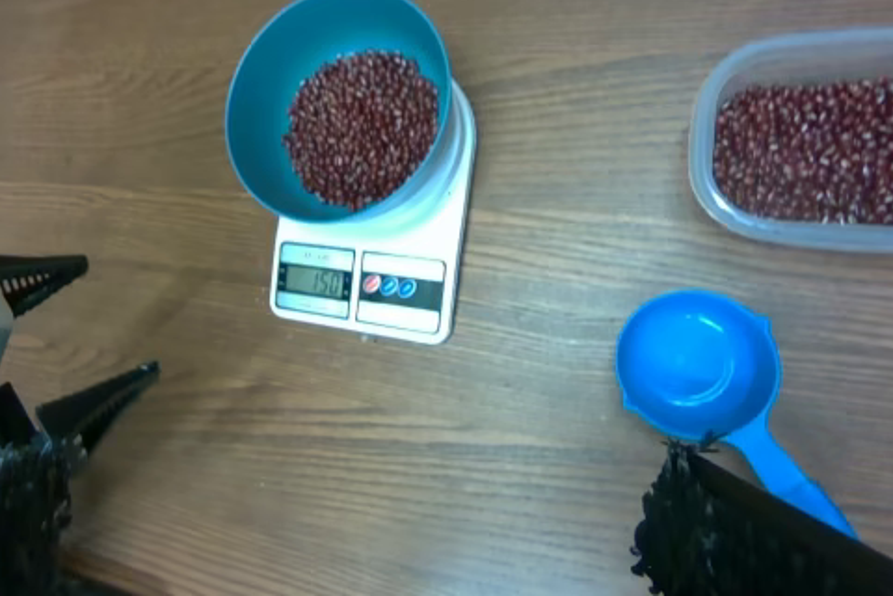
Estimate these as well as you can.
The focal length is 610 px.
The scale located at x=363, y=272: how far in front of the fingers, along the direction the hand points (m)?

The scale is 0.351 metres ahead.

how far from the display are the gripper tips right now
Give it in m.

The gap is 0.397 metres.

With respect to the gripper, is the bowl located at x=346, y=19 located on the left or on the right?

Left, judging by the image.

camera to the small blue scoop located at x=698, y=354 distance pls
Give it in m.

That's 0.361 metres.

please estimate depth for the bowl located at x=346, y=19
Give it in m.

Close to 0.441 metres.

The small blue scoop located at x=698, y=354 is on the left or the right of the end effector?

It's right for the small blue scoop located at x=698, y=354.

How much do the fingers need to go left or right to get in line with the scale (m)?

Probably 0.004 metres left.

